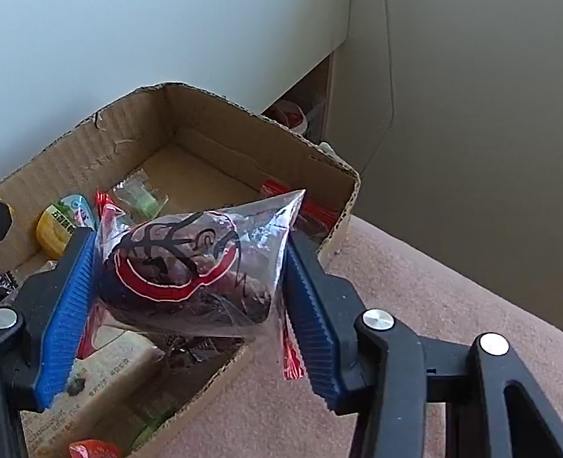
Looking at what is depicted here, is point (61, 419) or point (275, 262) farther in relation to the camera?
point (61, 419)

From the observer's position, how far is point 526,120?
21.16 inches

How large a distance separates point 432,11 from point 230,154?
0.428 m

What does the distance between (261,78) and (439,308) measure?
36.4 cm

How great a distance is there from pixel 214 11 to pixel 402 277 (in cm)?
29.5

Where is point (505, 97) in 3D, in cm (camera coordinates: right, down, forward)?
(34.4, -16.7, 53.7)

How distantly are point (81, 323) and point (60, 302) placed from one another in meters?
0.013

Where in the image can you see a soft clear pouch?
[189, 268]

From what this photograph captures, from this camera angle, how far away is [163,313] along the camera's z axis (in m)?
0.099

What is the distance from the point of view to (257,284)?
101mm

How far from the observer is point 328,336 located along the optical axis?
0.084 m

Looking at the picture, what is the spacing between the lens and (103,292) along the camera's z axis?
0.102 metres

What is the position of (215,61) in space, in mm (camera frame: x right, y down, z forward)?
(-65, -173, 403)

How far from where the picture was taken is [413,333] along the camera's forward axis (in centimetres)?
8.3

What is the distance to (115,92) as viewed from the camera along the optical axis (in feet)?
1.030

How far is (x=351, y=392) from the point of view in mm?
76

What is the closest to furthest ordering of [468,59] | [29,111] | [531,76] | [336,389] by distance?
[336,389], [29,111], [531,76], [468,59]

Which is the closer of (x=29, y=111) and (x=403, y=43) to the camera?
(x=29, y=111)
